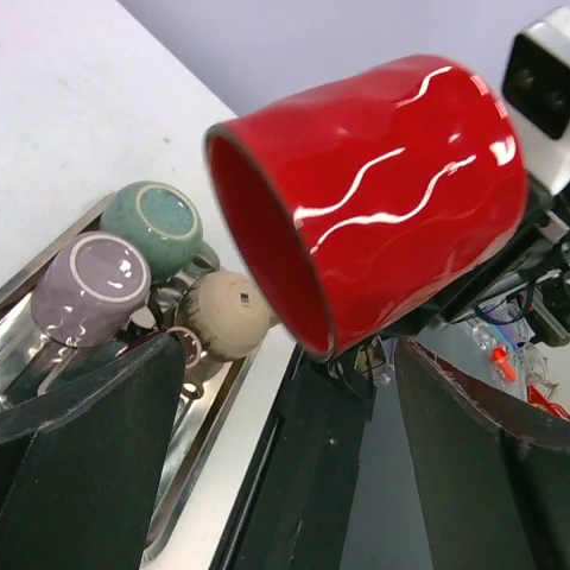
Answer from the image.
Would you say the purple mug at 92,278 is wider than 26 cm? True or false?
false
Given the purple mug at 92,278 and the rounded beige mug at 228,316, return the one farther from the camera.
the rounded beige mug
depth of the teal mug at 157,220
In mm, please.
about 484 mm
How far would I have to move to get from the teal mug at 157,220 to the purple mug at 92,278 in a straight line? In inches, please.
about 4.1 in
